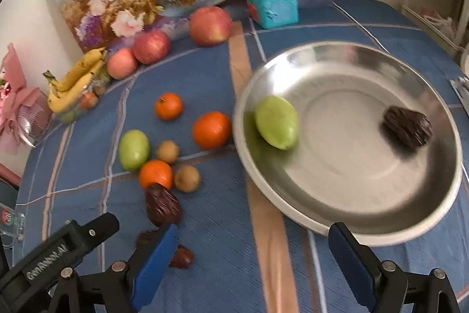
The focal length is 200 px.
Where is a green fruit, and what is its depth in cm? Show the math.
Pixel: (275, 115)
Opposite edges: (255, 122), (297, 122)
Size in the image = 297 - 255 = 42 px
True size ≈ 3.8 cm
Depth = focal length · true size / size in the image = 200 · 3.8 / 42 = 18.1 cm
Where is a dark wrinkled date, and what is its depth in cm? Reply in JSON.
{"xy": [162, 204], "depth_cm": 16.1}
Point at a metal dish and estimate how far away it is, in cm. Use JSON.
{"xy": [347, 172], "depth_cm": 16.9}
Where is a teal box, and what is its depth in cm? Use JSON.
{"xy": [273, 5], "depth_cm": 25.3}
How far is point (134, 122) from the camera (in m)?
0.261
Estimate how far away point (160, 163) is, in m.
0.188
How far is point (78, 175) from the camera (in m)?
0.251
